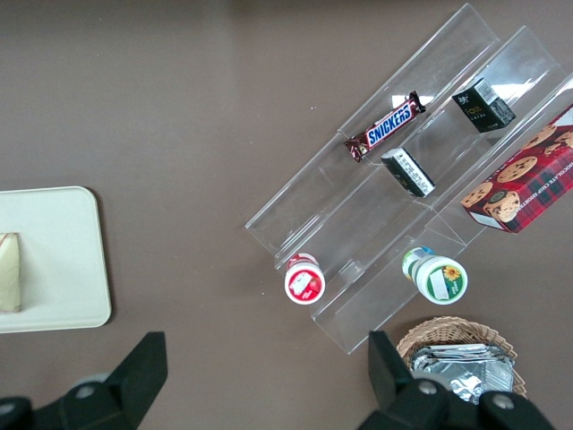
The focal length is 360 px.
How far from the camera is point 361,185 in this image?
595 mm

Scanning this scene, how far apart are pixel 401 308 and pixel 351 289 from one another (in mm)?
107

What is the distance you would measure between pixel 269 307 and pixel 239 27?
47.5 cm

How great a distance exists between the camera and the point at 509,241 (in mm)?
608

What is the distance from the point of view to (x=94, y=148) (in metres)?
0.60

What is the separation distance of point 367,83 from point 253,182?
0.25 m

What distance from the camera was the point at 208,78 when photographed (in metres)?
0.59

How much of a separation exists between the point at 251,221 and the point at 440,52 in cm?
41.7

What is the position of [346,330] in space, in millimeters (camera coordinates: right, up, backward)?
(86, -187, -564)

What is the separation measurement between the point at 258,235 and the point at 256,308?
13.2 cm

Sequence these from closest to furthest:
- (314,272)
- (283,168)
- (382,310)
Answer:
(314,272) < (382,310) < (283,168)

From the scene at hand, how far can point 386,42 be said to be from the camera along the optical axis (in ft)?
1.92

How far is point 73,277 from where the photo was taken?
0.63 m

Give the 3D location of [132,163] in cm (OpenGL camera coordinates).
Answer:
(-27.2, 8.3, -60.6)

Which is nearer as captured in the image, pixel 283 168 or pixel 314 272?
pixel 314 272

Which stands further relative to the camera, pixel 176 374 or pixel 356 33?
pixel 176 374

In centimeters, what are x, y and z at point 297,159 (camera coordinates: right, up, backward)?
(1.0, 9.1, -60.4)

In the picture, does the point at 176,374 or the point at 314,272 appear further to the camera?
the point at 176,374

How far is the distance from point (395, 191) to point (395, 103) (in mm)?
145

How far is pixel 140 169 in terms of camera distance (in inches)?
23.89

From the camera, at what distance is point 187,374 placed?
2.107 feet

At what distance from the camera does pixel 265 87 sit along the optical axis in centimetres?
59.1

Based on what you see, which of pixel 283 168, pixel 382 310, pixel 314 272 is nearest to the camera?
pixel 314 272
